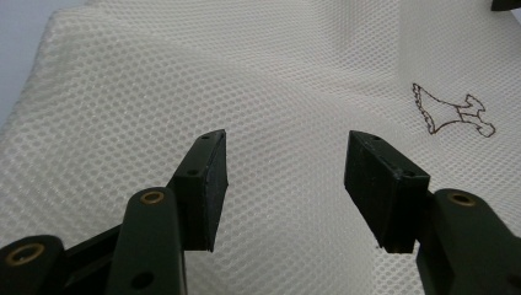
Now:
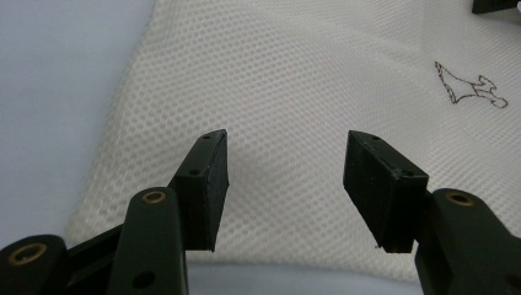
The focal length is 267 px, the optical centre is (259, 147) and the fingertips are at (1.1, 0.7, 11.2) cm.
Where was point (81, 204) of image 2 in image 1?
[68, 208]
